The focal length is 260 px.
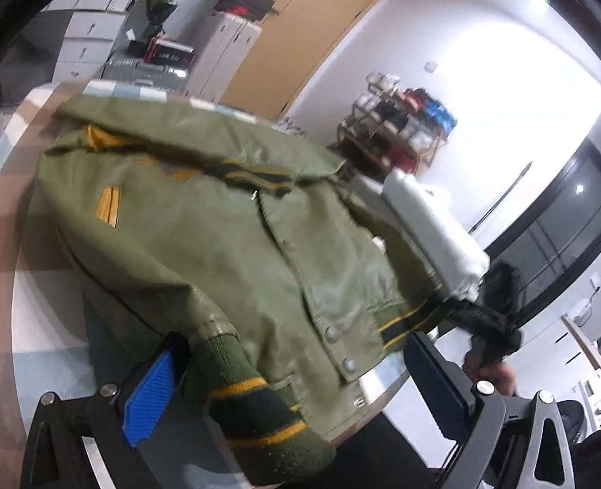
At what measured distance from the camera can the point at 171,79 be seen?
980mm

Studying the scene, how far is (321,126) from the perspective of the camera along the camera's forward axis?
79.81 inches

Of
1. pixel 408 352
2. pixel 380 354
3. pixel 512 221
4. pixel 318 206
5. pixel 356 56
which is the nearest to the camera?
pixel 408 352

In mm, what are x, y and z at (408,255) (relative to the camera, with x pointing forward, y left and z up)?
(403, -180, -16)

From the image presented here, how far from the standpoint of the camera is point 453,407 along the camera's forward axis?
0.060 metres

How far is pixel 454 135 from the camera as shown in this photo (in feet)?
4.312

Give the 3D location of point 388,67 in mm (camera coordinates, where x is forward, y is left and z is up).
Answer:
(1584, -680, 1392)

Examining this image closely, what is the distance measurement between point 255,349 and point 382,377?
0.161 m

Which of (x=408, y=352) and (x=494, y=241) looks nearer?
(x=408, y=352)

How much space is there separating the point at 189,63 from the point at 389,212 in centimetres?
140.3

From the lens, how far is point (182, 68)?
0.991 metres

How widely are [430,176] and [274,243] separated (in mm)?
1501

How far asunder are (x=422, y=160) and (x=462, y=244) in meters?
1.151

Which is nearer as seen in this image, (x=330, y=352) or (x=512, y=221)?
(x=330, y=352)

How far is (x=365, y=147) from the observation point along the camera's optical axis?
1.499 metres

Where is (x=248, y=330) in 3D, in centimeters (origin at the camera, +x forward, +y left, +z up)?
(18.1, 3.9, -6.3)

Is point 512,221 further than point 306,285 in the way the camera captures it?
Yes

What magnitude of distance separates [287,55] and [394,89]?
1006 millimetres

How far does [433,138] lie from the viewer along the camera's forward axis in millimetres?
1240

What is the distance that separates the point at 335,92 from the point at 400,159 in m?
1.016

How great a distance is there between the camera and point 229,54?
1.170 meters

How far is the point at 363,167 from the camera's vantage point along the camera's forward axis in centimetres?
158.2

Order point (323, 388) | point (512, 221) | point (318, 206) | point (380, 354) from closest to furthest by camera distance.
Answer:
point (323, 388), point (380, 354), point (318, 206), point (512, 221)
